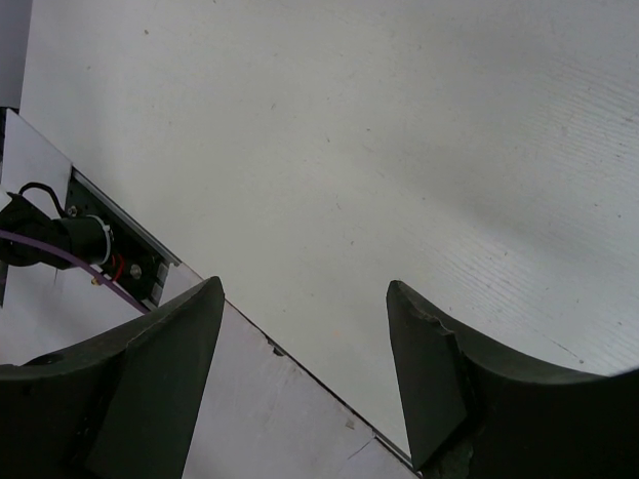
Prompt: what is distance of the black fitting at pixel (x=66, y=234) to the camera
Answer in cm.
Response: Looks like 46.4 centimetres.

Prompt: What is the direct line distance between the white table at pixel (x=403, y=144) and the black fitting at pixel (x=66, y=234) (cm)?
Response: That's roughly 39.7 centimetres.

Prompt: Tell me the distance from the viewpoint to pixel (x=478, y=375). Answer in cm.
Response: 6.8 centimetres, roughly.

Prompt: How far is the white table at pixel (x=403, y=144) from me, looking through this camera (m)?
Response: Approximately 0.309 metres.

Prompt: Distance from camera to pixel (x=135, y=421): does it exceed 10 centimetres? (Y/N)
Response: N.

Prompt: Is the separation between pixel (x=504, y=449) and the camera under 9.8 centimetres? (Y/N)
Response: Y.

